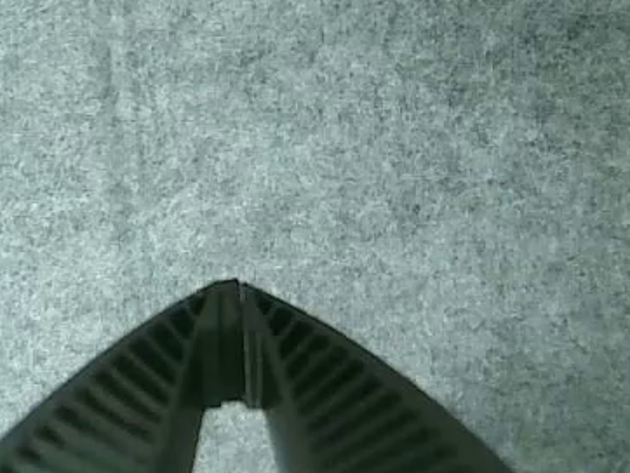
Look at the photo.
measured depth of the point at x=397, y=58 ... 22 cm
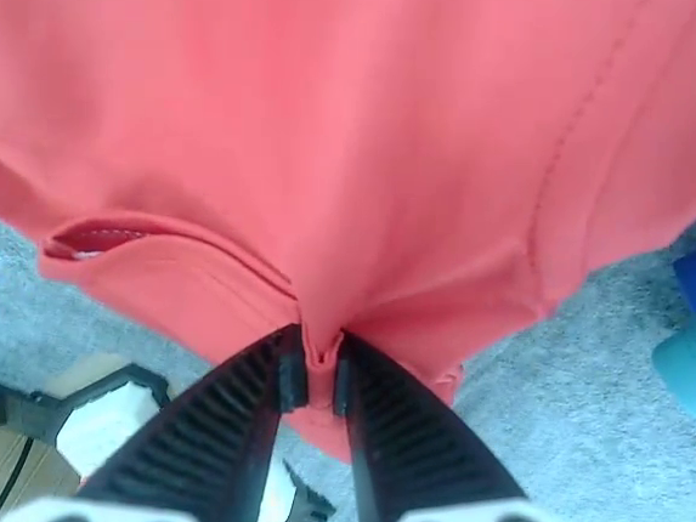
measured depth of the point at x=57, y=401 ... 26 cm
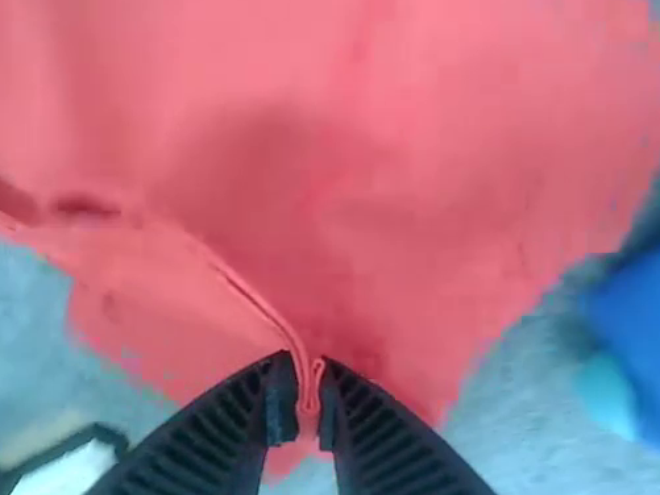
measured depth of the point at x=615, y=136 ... 17 cm
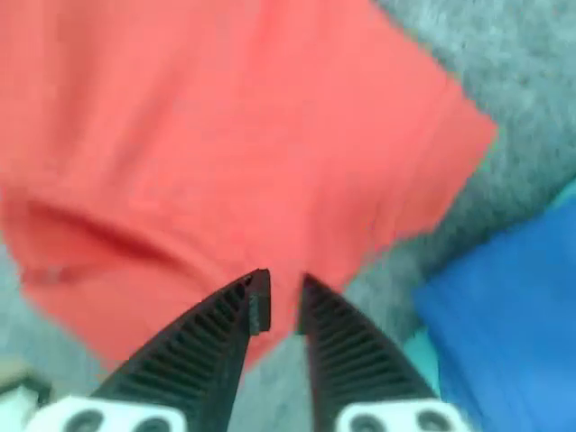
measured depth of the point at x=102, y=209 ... 19 cm
